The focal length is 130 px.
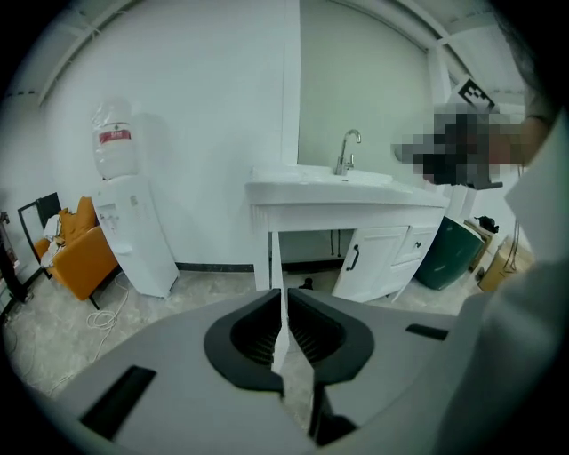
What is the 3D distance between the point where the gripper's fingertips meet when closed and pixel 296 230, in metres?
0.280

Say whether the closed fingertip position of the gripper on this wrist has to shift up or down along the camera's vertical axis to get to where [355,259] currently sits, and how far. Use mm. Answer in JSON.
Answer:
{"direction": "down", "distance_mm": 71}

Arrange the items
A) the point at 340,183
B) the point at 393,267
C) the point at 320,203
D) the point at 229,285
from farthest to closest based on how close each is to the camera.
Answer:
the point at 229,285 → the point at 393,267 → the point at 320,203 → the point at 340,183

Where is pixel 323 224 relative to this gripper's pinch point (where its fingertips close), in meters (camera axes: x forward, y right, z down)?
(0.280, 0.106, -0.059)

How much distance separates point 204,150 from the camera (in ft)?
2.109

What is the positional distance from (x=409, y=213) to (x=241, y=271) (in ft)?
3.722

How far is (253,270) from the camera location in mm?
1042

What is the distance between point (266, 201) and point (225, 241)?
743mm

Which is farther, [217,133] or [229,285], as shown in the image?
[229,285]

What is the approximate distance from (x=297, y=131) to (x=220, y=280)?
1157 millimetres

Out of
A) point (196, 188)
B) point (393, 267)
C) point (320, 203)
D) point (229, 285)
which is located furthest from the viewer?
point (229, 285)

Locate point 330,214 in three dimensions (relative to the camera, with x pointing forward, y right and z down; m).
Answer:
(0.378, 0.133, -0.034)

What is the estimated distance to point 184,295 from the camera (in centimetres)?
80.3

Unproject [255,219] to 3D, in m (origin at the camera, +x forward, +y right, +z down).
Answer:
(0.349, -0.076, -0.016)

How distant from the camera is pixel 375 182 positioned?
75.3 cm

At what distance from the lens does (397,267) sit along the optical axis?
0.563 m

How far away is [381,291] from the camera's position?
0.655m

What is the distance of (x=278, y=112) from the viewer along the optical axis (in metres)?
0.605

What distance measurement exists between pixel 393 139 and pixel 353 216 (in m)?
1.122

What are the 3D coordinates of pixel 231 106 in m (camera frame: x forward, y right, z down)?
(0.557, -0.288, -0.654)

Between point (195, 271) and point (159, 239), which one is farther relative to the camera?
point (195, 271)

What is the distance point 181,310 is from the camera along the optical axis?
0.706m

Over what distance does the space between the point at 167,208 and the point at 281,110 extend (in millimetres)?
949

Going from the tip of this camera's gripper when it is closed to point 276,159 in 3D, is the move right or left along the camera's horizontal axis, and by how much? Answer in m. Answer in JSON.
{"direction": "left", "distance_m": 0.057}

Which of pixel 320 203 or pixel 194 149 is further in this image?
pixel 194 149

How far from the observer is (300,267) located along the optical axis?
1.061 metres

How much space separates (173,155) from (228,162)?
0.362 meters
